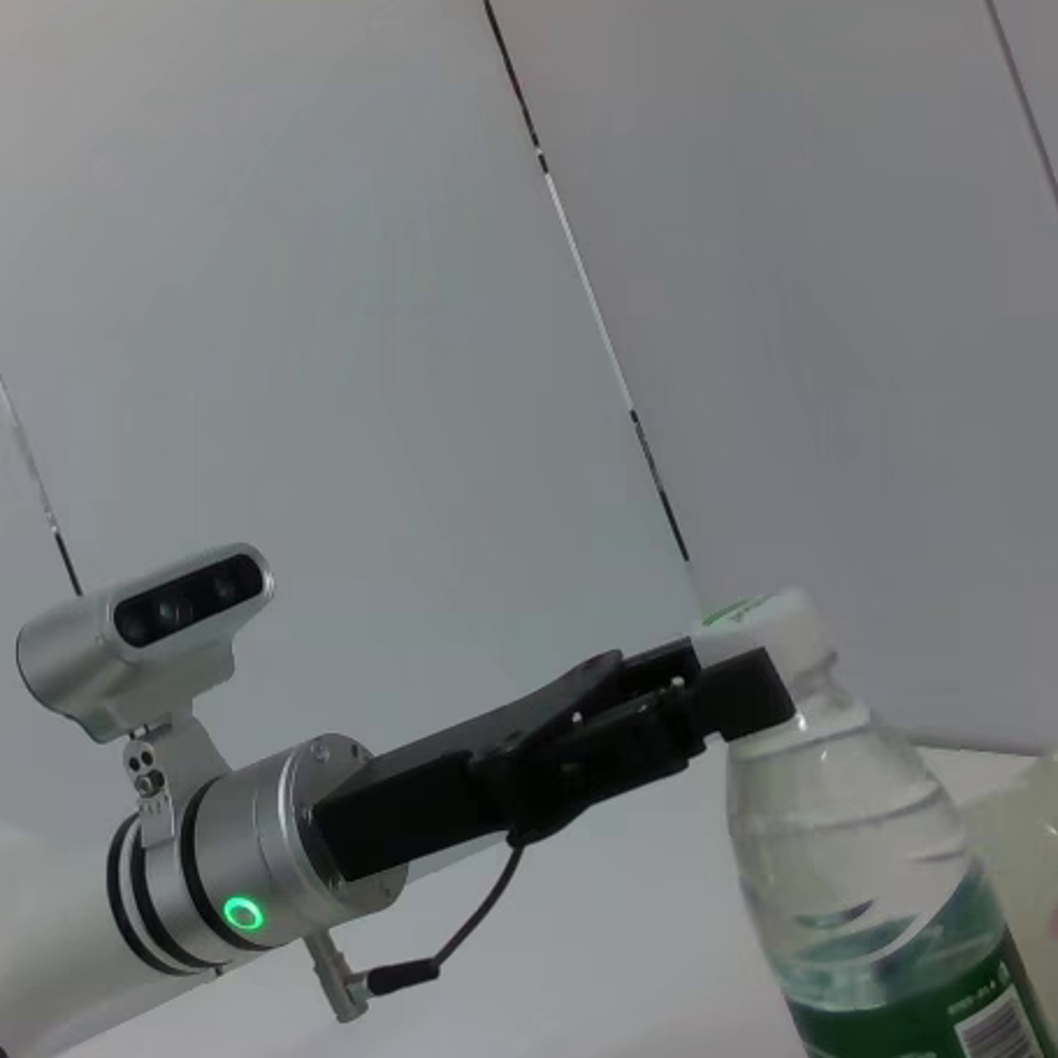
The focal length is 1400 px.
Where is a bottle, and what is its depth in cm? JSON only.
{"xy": [873, 908], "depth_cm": 34.7}
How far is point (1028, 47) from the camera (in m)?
0.597
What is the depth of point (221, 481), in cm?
90.4
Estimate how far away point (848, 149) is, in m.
0.709
